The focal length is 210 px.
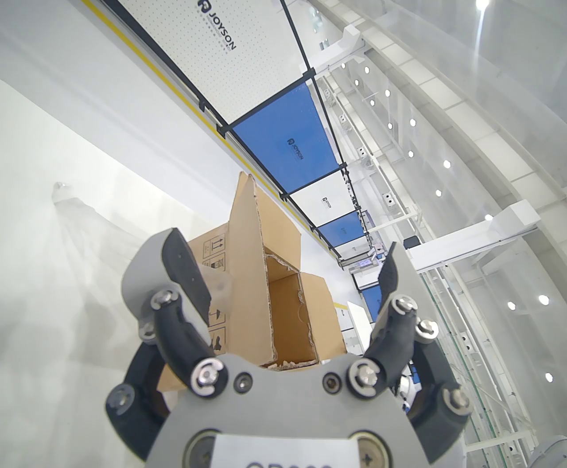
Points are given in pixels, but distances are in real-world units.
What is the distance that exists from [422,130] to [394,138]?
3.818 feet

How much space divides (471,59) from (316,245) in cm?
526.7

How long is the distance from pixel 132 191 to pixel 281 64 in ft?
7.005

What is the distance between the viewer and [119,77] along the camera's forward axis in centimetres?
126.3

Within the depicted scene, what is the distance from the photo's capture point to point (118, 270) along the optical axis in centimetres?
32.6

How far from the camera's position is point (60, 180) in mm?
294

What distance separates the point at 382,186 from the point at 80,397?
7567 millimetres

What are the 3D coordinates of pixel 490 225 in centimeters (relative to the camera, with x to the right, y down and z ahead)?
(446.2, -18.9, 445.7)

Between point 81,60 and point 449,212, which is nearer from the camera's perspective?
point 81,60

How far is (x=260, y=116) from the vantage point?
2286mm

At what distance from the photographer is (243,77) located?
193.3 cm

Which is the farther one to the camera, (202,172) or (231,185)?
(231,185)

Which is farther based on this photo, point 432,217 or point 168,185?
point 432,217

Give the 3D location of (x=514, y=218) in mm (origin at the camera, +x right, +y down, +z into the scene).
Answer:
(4460, -310, 3890)

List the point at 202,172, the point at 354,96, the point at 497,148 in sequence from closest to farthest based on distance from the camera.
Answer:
1. the point at 202,172
2. the point at 497,148
3. the point at 354,96

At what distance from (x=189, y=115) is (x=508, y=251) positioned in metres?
6.824

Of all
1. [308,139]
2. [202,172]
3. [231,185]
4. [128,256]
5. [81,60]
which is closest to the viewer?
[128,256]

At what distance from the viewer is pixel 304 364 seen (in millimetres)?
431

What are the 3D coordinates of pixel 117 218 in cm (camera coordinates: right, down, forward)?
(-30.0, -2.7, 35.6)

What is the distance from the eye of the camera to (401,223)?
656.1 centimetres

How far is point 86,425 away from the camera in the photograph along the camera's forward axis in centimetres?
22.0

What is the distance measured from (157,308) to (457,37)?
7.065 metres

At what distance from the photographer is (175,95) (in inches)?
69.86
